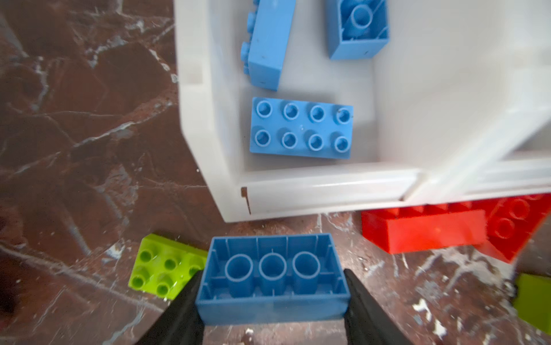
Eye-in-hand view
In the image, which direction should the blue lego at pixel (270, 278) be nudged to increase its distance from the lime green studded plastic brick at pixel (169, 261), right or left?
right
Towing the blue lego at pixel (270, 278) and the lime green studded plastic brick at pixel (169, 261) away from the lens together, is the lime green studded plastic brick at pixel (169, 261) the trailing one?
no
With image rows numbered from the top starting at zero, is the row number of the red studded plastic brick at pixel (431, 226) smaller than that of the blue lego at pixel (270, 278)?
yes
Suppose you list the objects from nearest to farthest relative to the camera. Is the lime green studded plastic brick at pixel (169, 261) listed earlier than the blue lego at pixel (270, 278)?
no
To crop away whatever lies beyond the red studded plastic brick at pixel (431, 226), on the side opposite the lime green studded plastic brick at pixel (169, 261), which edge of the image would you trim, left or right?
right
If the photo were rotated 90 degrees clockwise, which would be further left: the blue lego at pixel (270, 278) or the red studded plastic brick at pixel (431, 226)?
the blue lego
